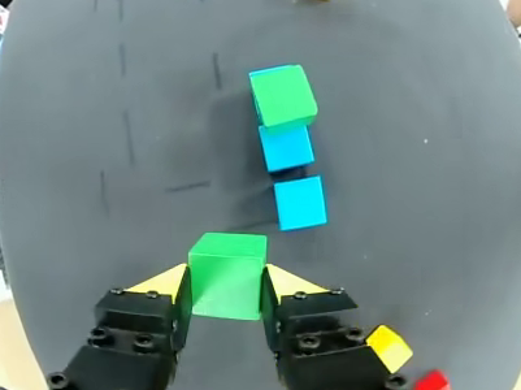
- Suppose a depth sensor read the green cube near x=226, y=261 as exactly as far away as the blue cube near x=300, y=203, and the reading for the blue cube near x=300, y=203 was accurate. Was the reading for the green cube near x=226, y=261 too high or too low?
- Too high.
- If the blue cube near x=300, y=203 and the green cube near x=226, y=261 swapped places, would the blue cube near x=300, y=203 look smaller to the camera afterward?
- No.
